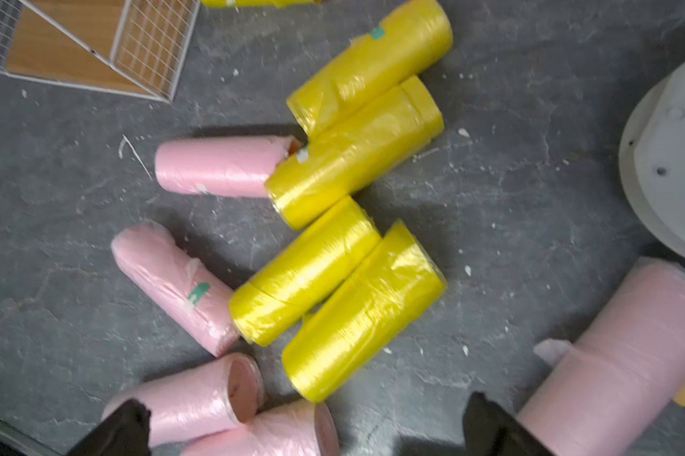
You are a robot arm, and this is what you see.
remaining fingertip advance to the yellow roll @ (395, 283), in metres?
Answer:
~0.141 metres
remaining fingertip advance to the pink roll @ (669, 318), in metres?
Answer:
~0.096 metres
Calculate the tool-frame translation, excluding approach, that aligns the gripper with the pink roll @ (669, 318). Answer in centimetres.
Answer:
right 20.1 centimetres, down 5.4 centimetres
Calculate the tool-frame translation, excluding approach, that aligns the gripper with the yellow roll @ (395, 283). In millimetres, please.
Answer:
right 54 millimetres, down 65 millimetres
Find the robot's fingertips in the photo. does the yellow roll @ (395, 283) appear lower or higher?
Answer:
higher
